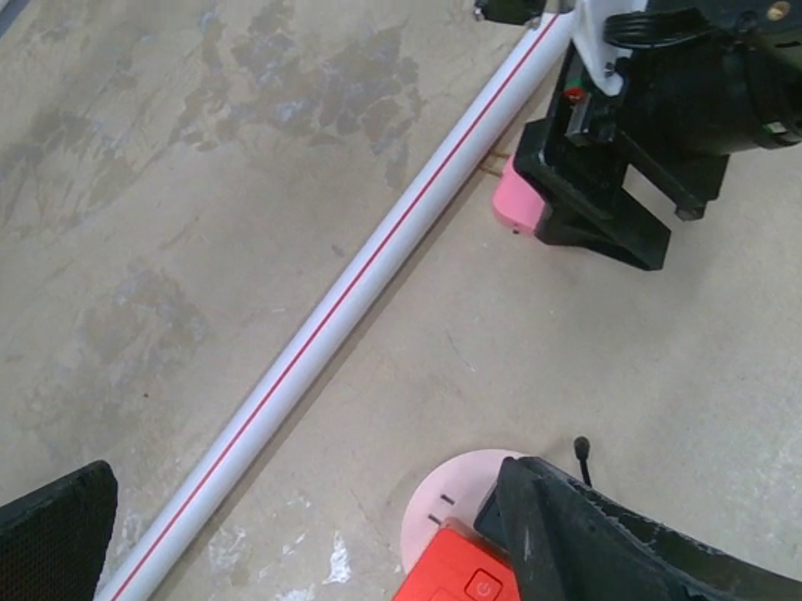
Input: If the hand keeps moving straight where it points, how far until the fingertips are level with the pink round socket located at <462, 479>?
Output: 0.101 meters.
Input: How far left or right of the fingertips is the pink round socket located at <462, 479>?
Output: 0.067 meters right.
